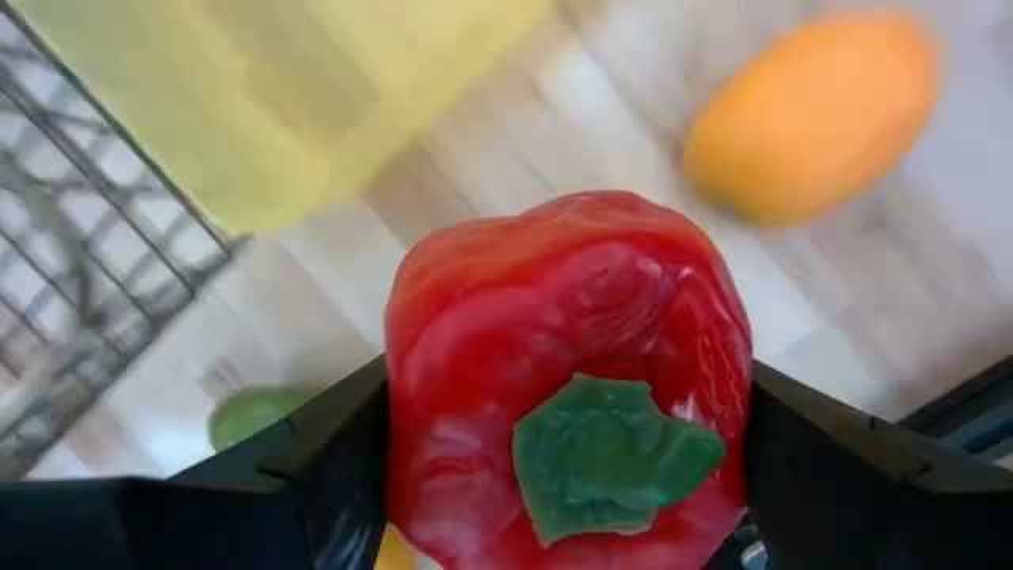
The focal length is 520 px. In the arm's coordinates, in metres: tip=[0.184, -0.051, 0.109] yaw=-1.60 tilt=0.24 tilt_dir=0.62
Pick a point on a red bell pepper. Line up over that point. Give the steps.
Red bell pepper: at (570, 380)
Where the gripper would land: (558, 374)
Error right in the image ≈ 0.003 m
Error up in the image ≈ 0.009 m
Image right, in the arm's axes = (cos(yaw), sin(yaw)) = (cos(-1.60), sin(-1.60)) = (-0.029, -1.000)
Image up, in the arm's axes = (-sin(yaw), cos(yaw)) = (1.000, -0.029)
Move = error right * image right + error up * image up = 0.003 * (-0.029, -1.000) + 0.009 * (1.000, -0.029) = (0.009, -0.003) m
New position = tip + move = (0.184, -0.051) + (0.009, -0.003) = (0.193, -0.054) m
Length of the move = sqrt(0.009^2 + (-0.003)^2) = 0.009 m
Lined up already (within 0.02 m)? 0.009 < 0.02, so yes
